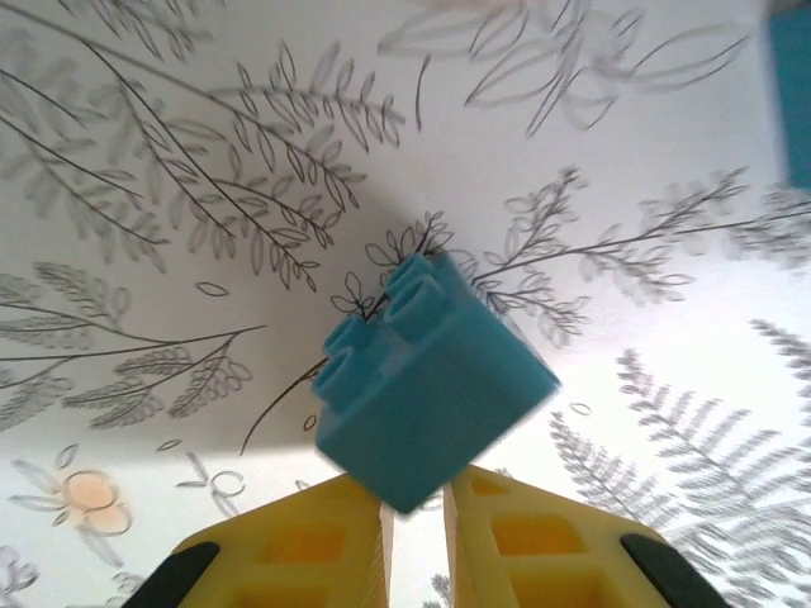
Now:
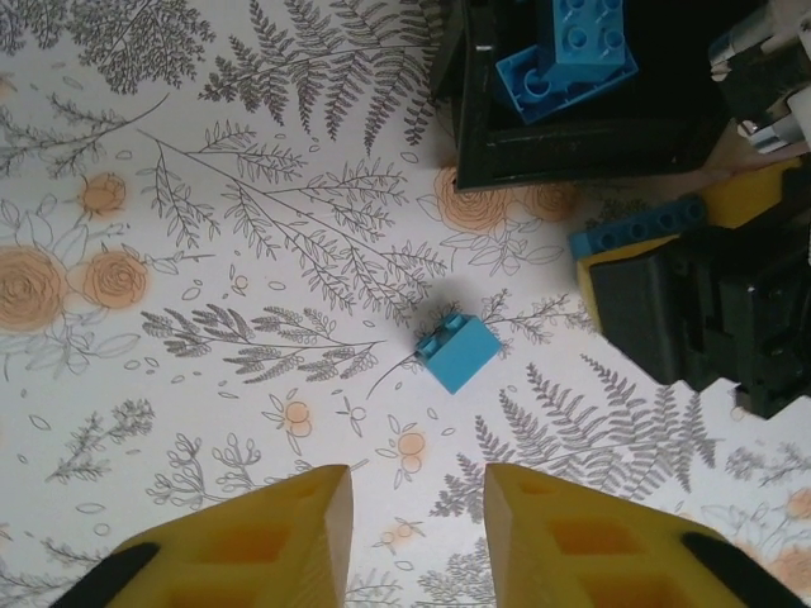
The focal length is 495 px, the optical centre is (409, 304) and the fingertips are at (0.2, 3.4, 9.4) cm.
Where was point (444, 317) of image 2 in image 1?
[405, 259]
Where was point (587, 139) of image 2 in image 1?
out of view
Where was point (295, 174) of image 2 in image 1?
out of view
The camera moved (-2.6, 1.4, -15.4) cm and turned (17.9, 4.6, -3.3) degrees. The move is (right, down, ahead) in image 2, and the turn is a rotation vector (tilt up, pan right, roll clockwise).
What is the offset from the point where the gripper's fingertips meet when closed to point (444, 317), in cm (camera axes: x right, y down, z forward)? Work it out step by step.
Same point in image 1: (405, 259)
Lens distortion: small
With the camera's turn undone = (405, 259) rotated by (-17.9, -4.6, 3.3) degrees = (362, 414)
Shift in y = 414 - 317 = 97 px
Pixels from centre = 414 - 304 = 110 px
Depth = (focal length * move down - pixels from centre * move ahead) / shift = (495 * 1.4 - 110 * (-15.4)) / 97 = (693 - (-1694)) / 97 = 2387 / 97 = 24.6 cm
Right of the camera = (x - centre x) * depth / focal length = (444 - 409) * 24.6 / 495 = 1.7 cm
Down from the camera = (y - centre y) * depth / focal length = (317 - 304) * 24.6 / 495 = 0.6 cm
From the fingertips = (right, down, depth) - fingertips = (1.7, 0.6, 24.6) - (0.2, 3.4, 9.4) = (1.5, -2.8, 15.2) cm
If I closed now, would that point be between the fingertips? no
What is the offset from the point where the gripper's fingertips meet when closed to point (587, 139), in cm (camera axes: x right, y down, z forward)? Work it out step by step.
Same point in image 1: out of view, so can't triangulate
Depth ~ 21.2 cm
Right of the camera = (x - centre x) * depth / focal length = (587 - 409) * 21.2 / 495 = 7.6 cm
Down from the camera = (y - centre y) * depth / focal length = (139 - 304) * 21.2 / 495 = -7.1 cm
From the fingertips = (right, down, depth) - fingertips = (7.6, -7.1, 21.2) - (0.2, 3.4, 9.4) = (7.4, -10.5, 11.8) cm
If I closed now, would that point be between the fingertips? no
